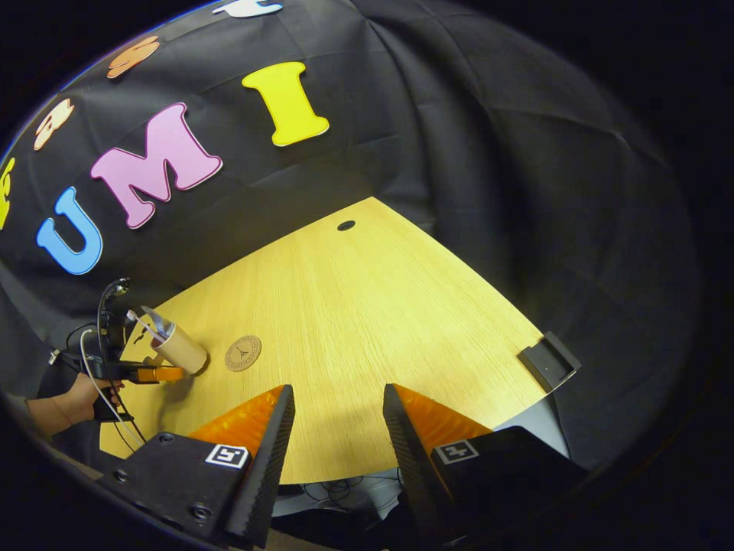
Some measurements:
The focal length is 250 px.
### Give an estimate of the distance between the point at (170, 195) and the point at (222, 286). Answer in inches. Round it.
14 in

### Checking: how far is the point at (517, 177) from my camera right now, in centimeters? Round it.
43 cm

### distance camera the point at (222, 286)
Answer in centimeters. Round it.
63 cm

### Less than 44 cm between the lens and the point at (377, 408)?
Yes

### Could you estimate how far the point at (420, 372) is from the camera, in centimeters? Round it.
27 cm

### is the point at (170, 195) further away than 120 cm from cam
No

